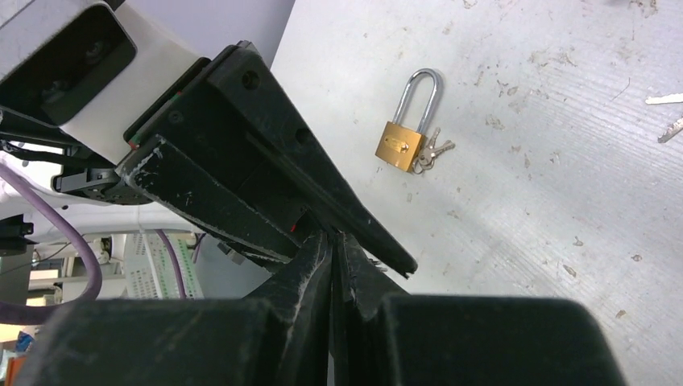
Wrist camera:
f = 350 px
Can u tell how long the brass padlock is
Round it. 12 cm.
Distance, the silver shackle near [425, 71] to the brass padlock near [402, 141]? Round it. About 8 cm.
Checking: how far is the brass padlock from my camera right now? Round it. Around 41 cm.
